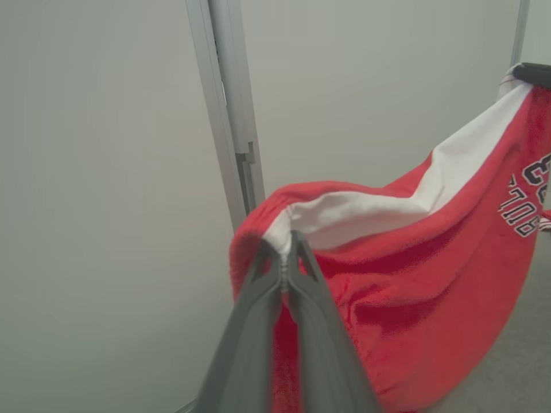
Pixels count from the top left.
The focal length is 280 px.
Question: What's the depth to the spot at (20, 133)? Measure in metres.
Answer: 0.295 m.

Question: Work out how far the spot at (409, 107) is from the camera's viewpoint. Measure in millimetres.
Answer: 689 mm.

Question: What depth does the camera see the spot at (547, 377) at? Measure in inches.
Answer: 6.8 in.

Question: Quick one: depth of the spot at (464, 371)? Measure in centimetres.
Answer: 18.9 cm.

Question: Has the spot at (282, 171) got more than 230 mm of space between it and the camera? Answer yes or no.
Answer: Yes.

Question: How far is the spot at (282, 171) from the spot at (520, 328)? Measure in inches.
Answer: 15.8 in.

